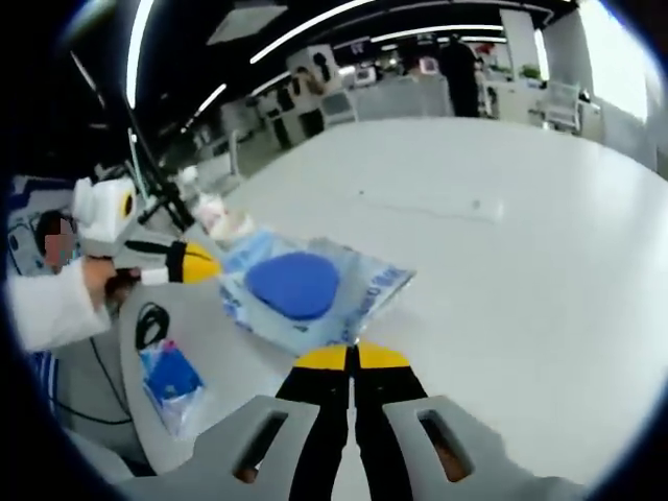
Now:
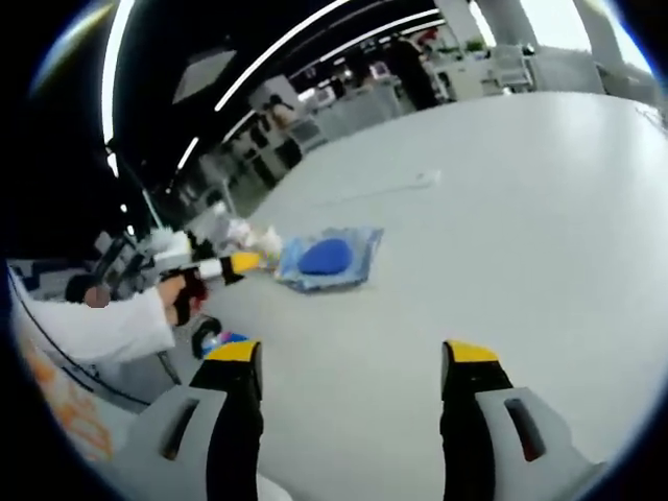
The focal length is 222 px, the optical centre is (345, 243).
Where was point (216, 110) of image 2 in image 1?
[251, 62]
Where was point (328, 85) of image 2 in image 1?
[371, 66]
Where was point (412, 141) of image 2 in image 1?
[463, 150]
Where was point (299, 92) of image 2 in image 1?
[339, 65]
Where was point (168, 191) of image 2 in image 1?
[183, 131]
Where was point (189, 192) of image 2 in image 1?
[204, 136]
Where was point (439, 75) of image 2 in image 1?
[488, 89]
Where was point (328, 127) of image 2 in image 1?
[360, 106]
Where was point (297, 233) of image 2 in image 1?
[286, 228]
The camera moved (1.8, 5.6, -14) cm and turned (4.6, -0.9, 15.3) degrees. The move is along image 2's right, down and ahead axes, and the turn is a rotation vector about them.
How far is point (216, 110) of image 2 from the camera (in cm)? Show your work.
In image 1: (251, 62)
Lens distortion: too large to triangulate
Depth by eye ≈ 296.9 cm
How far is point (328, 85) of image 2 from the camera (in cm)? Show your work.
In image 1: (371, 66)
Lens distortion: too large to triangulate
Depth by eye ≈ 276.9 cm
